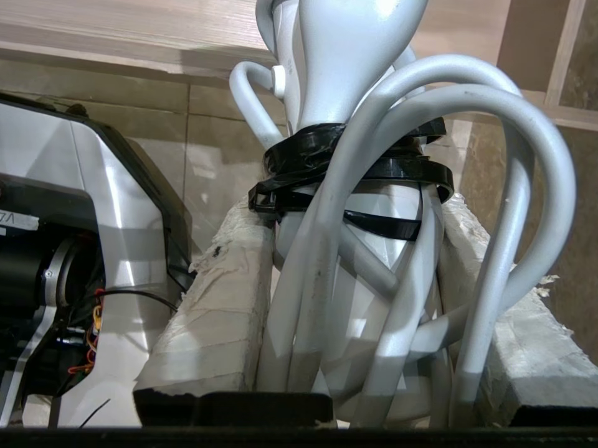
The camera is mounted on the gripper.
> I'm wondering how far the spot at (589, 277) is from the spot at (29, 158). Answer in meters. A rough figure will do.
0.74 m
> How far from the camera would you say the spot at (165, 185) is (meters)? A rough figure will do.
0.80 m
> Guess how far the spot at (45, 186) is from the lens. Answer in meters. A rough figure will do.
0.54 m
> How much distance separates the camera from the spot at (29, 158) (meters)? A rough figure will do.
0.53 m
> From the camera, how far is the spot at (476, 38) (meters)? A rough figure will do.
0.53 m
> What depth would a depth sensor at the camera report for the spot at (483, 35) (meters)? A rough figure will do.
0.53 m
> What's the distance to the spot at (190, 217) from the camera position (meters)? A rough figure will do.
0.82 m
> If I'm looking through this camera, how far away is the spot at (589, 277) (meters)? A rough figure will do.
0.50 m
